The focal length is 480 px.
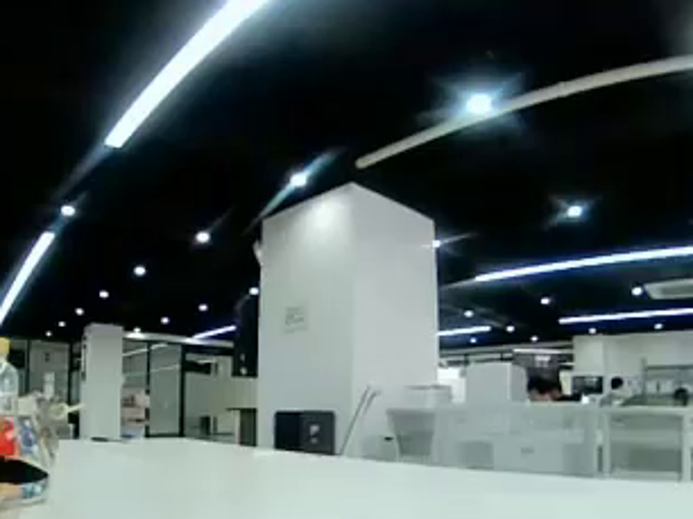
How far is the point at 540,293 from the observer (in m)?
5.54

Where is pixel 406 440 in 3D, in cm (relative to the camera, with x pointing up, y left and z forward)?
(-99.6, -34.7, 250.6)

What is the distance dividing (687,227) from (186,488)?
16.069ft

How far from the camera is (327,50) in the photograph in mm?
2588

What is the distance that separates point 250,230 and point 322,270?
1372 millimetres

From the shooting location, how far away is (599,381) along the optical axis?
537.8cm

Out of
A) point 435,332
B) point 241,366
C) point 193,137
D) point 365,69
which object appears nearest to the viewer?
point 365,69

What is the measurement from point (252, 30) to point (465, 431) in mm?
2279

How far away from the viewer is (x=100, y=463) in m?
0.99

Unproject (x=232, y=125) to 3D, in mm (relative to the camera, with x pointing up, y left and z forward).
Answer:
(957, 755, 3168)

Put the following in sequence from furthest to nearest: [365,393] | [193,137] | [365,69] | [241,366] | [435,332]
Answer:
[241,366] > [435,332] > [193,137] > [365,393] > [365,69]

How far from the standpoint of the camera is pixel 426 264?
3815mm

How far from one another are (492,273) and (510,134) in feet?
7.49

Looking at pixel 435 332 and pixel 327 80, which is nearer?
pixel 327 80

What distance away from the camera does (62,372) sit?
5.22 metres

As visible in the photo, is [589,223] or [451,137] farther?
[589,223]

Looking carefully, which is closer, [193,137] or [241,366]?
[193,137]

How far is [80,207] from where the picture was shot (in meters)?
3.88

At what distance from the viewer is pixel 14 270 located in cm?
464.2

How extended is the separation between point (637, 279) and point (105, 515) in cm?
604.4

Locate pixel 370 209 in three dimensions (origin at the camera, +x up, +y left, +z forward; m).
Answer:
(0.368, -0.174, 3.484)

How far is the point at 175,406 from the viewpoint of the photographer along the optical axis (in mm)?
4927

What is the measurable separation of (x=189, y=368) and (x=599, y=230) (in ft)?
15.02
